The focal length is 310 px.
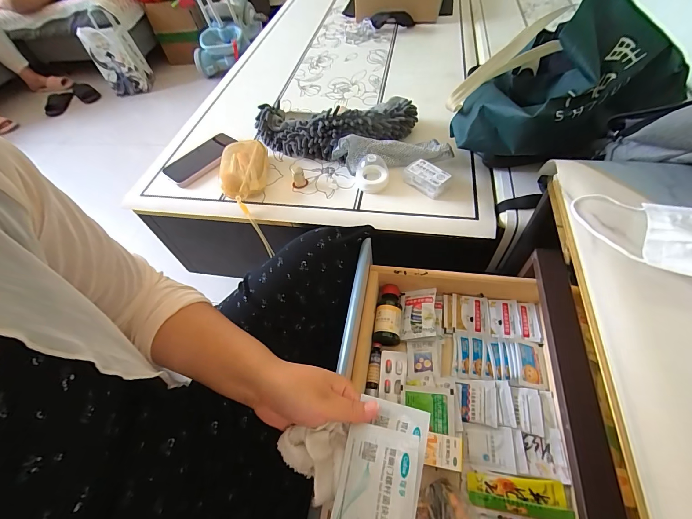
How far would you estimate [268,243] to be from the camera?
0.61m

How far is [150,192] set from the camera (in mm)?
627

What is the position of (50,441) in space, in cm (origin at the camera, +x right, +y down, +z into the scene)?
(-19.5, 12.0, 20.8)

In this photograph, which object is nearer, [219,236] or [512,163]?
[512,163]

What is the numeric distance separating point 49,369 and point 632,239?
493 millimetres

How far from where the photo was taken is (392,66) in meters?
0.81

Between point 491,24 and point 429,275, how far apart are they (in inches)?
40.33

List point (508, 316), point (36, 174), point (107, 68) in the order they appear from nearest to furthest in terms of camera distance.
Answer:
point (36, 174) < point (508, 316) < point (107, 68)

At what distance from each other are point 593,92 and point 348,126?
1.227 feet

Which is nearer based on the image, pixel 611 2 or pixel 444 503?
pixel 444 503

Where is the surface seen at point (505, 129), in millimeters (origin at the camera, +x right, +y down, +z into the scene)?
(248, -202, 488)

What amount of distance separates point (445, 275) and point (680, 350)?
0.28 meters

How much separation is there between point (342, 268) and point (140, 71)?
7.045ft

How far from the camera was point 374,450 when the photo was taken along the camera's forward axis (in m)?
0.26

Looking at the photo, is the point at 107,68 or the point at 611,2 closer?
the point at 611,2

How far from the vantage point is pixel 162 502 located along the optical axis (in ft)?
1.04

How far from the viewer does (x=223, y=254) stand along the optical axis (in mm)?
696

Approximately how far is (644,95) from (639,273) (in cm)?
33.8

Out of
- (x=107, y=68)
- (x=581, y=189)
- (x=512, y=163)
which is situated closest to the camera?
(x=581, y=189)

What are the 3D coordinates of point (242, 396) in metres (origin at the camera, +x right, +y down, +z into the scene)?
(-0.100, 0.131, 0.301)

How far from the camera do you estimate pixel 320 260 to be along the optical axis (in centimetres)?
48.0

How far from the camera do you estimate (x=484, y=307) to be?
516mm

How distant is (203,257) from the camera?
71.2cm
